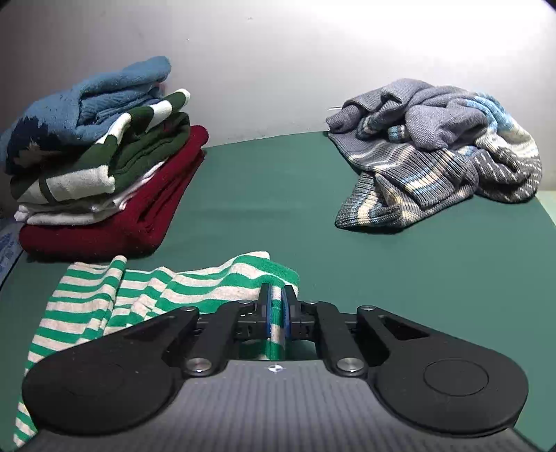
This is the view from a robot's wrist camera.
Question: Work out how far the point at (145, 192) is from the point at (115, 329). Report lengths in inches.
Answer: Approximately 5.3 in

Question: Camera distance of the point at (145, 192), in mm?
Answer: Approximately 233 mm

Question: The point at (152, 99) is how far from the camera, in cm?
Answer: Approximately 26.8 cm

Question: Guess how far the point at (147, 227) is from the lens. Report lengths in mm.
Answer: Approximately 227 mm

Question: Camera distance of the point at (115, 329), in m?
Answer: Approximately 0.163 m

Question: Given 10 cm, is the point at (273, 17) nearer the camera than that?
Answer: No

